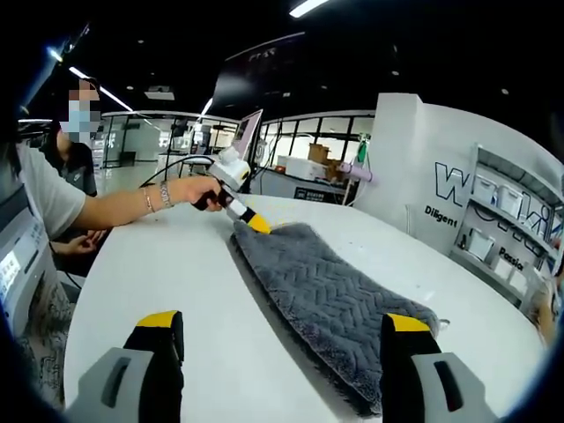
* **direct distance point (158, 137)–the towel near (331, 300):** 6.6 metres
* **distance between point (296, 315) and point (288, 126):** 5.8 metres
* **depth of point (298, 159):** 2.2 metres
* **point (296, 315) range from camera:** 0.2 metres
